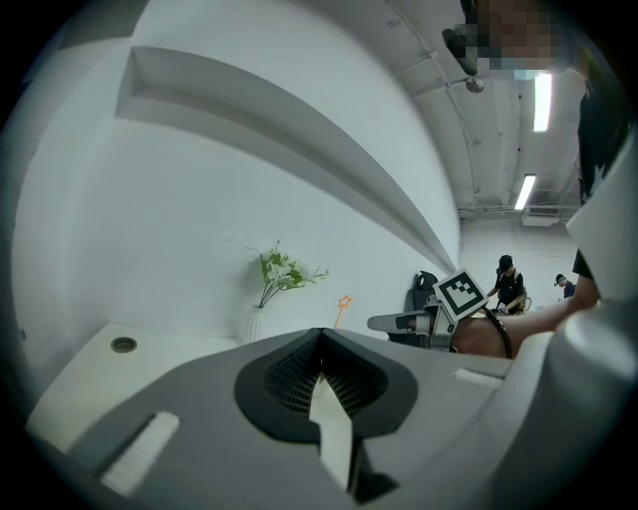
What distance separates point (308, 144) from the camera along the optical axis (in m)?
0.510

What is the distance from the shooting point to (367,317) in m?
0.801

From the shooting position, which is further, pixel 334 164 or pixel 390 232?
pixel 390 232

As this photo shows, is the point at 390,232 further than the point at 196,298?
Yes

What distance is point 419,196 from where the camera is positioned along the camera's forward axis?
0.839m

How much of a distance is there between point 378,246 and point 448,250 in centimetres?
162.4

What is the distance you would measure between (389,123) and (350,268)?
84.0 cm

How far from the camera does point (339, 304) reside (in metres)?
0.656

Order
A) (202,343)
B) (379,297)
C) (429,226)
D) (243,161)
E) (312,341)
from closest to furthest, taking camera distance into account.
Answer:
1. (312,341)
2. (202,343)
3. (243,161)
4. (379,297)
5. (429,226)

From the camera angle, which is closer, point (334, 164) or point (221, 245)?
point (221, 245)

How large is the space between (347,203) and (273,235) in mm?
382

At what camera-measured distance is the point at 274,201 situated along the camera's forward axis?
46.3 cm

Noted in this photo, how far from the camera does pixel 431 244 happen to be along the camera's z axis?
56.63 inches

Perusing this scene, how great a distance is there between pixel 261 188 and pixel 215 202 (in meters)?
0.145

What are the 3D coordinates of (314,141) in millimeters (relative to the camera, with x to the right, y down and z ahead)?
(-17, -424, 490)

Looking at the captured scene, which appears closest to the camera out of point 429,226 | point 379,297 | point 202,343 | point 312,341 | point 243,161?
point 312,341

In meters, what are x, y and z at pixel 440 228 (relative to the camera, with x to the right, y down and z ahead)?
(1.233, -0.261, 1.281)

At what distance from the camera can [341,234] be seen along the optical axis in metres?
0.648

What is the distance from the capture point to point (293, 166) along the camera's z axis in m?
0.495

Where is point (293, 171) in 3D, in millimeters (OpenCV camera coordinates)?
(-91, -296, 496)

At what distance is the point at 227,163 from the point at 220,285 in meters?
0.355

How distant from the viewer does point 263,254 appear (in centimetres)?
44.9

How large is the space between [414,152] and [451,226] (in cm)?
177.6
